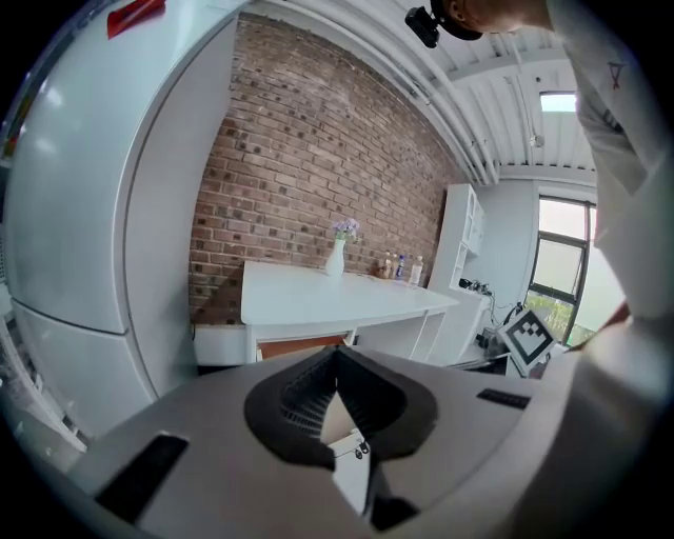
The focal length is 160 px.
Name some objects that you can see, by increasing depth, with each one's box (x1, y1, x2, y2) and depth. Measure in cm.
purple flower bouquet: [333, 218, 360, 241], 81.6 cm
white vase: [324, 239, 345, 277], 85.7 cm
small bottle: [409, 255, 423, 286], 100.9 cm
small bottle: [381, 252, 392, 279], 117.9 cm
white shelf cabinet: [428, 184, 489, 366], 140.0 cm

